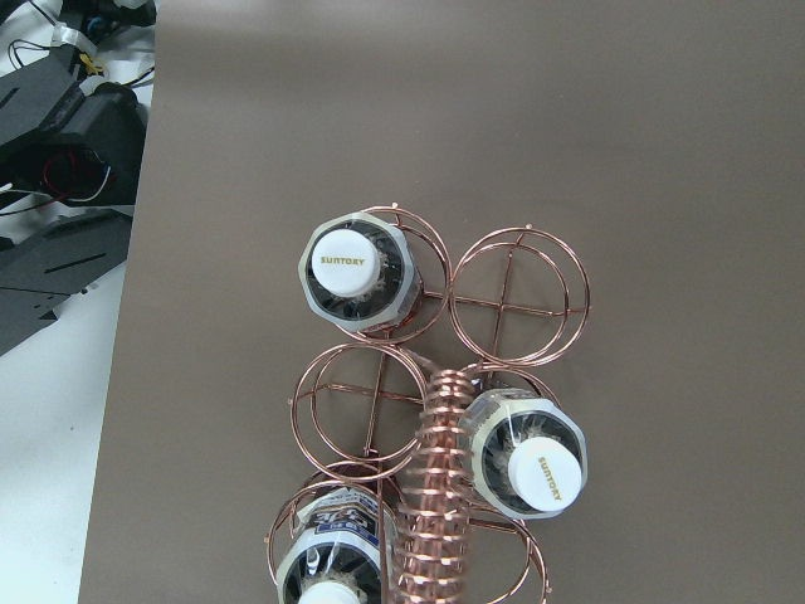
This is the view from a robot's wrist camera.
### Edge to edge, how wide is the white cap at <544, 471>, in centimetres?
~3.4 cm

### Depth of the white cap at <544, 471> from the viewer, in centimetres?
~26.5 cm

